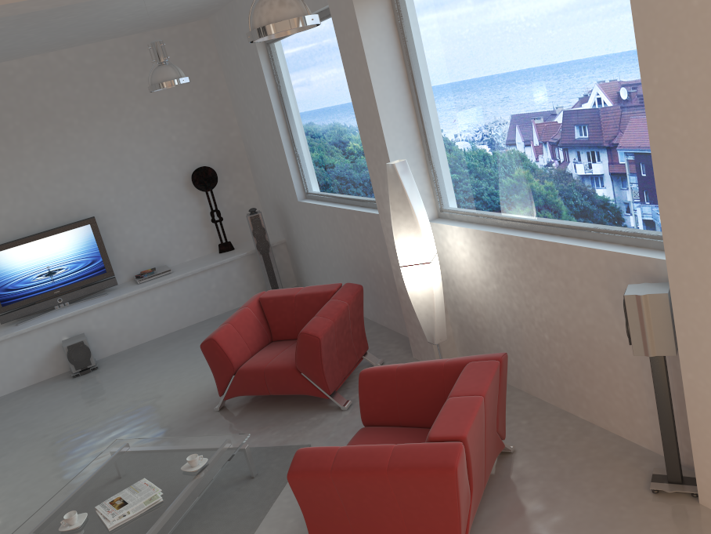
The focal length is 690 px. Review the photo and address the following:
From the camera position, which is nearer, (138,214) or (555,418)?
(555,418)

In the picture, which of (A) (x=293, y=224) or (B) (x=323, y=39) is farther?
(A) (x=293, y=224)

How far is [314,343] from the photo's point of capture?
5249mm

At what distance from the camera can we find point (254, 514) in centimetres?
434

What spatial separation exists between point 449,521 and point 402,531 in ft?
0.88

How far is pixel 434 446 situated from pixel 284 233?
5798mm

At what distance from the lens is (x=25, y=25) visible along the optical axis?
5891 mm

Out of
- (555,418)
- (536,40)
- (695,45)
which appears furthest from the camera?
(555,418)

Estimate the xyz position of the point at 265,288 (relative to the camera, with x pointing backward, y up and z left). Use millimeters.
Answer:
(-8842, -279, 1155)

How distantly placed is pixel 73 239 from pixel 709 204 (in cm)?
706

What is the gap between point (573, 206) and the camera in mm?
4092

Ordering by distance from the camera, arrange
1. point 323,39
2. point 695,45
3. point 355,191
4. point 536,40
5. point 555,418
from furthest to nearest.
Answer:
point 355,191 > point 323,39 > point 555,418 > point 536,40 > point 695,45

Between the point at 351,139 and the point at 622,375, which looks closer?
the point at 622,375

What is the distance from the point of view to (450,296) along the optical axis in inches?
216

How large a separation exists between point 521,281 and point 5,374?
5.95 meters

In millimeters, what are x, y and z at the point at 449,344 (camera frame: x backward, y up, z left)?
(-5676, -629, -766)

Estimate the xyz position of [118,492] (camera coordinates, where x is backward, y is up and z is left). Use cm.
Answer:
(-441, -143, 151)

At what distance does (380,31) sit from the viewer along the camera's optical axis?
5.02 meters

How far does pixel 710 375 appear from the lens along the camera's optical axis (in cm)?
318

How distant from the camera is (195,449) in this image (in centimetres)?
472

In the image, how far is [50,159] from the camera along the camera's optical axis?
8.08m

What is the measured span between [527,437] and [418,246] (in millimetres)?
1441

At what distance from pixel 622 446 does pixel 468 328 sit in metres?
1.57
